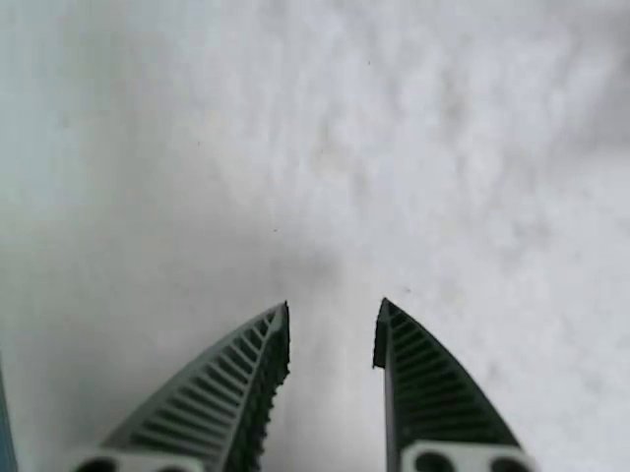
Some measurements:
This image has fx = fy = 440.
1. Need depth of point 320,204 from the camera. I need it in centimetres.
About 15.1 centimetres.
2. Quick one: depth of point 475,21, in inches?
About 5.5 inches.
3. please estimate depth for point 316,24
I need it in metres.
About 0.149 metres.
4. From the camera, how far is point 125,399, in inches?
About 6.7 inches.
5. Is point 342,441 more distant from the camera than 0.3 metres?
Nope.
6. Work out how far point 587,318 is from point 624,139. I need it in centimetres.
About 5.5 centimetres.
